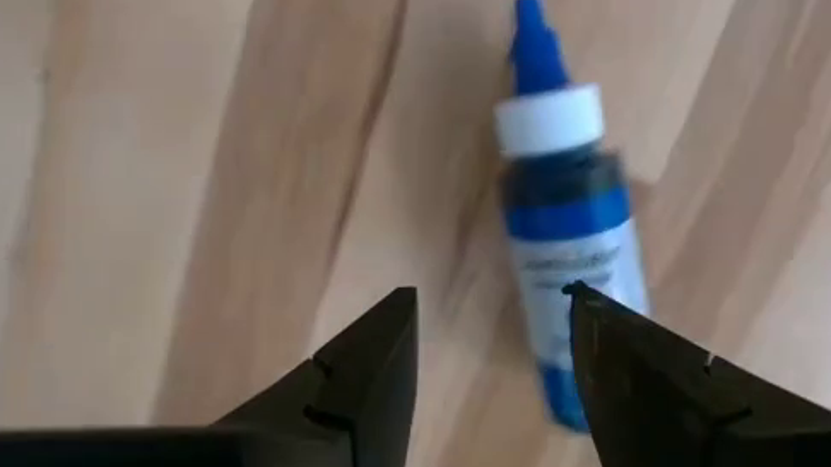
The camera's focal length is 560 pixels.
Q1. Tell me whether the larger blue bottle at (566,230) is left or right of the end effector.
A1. right

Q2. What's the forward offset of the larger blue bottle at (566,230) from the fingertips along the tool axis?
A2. about 34 millimeters

